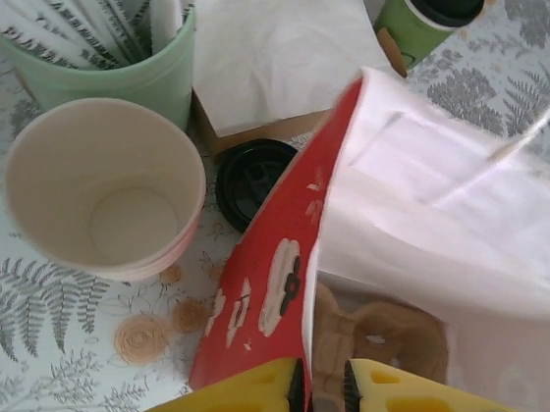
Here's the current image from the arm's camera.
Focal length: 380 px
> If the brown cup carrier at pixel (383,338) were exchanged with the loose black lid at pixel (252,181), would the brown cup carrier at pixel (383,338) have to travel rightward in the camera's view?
No
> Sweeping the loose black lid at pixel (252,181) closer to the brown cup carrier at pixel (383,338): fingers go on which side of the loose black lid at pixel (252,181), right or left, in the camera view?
Left
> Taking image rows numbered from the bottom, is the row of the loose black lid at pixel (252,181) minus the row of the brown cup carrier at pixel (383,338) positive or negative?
Positive
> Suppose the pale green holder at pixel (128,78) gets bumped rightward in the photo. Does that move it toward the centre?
Yes
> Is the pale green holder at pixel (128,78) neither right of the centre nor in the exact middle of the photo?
Yes
